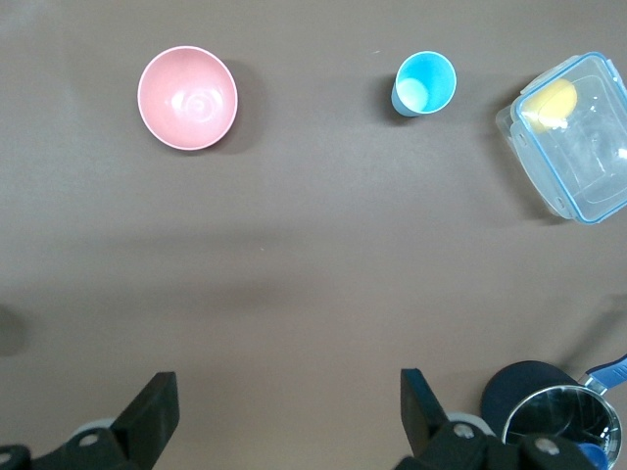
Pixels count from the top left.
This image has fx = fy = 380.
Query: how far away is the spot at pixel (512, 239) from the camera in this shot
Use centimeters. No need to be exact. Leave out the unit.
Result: 58
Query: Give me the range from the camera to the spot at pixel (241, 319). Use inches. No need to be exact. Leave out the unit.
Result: 24
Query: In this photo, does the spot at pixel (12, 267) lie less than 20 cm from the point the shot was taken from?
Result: no
